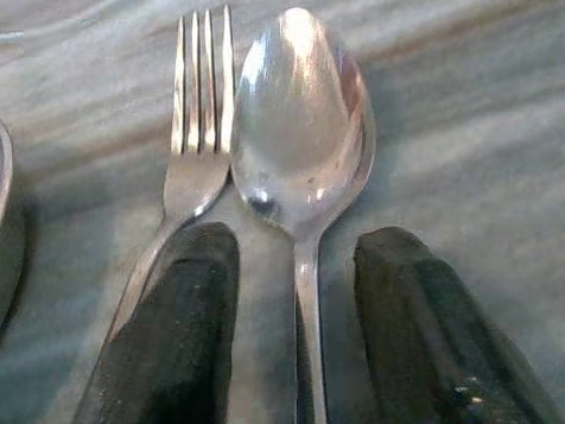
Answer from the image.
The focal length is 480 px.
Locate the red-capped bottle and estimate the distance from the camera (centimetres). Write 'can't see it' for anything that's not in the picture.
can't see it
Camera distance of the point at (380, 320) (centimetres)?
8.7
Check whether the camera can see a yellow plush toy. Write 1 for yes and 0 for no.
0
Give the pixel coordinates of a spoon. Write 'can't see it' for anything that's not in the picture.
(299, 122)
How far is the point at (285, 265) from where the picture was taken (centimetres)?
11.5
